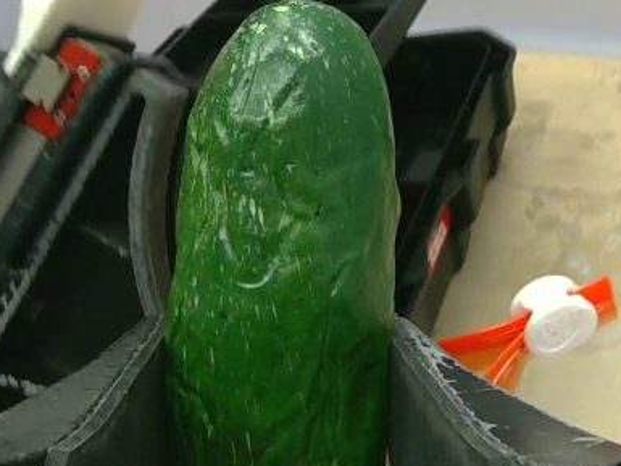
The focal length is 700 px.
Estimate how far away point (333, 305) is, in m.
0.114
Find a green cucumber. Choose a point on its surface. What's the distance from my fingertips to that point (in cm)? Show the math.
Where the fingertips would meet: at (280, 311), depth ≈ 14.6 cm
Green cucumber: at (286, 210), depth ≈ 11.4 cm
Ahead = object depth − fingertip depth = 11.4 − 14.6 = -3.2 cm
Right of the fingertips ≈ 0.1 cm
Down from the fingertips ≈ -2.4 cm
Total distance = √(ahead² + right² + down²) = √((-3.2)² + 0.1² + (-2.4)²) = 4.0 cm
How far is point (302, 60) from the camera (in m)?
0.117
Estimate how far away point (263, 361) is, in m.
0.111
